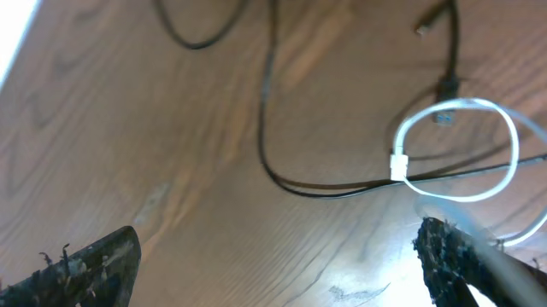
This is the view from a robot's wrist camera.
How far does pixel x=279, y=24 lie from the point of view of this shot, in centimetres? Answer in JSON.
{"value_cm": 29.0}
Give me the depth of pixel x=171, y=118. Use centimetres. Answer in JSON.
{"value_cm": 34.3}
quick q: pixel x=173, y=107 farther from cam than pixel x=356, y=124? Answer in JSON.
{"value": true}
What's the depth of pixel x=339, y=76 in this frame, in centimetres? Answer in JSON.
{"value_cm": 27.9}
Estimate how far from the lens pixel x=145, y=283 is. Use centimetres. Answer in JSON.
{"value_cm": 38.7}
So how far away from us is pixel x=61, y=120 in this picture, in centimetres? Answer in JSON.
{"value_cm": 39.6}
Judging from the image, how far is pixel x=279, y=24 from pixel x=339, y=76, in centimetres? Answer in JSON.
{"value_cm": 8.4}
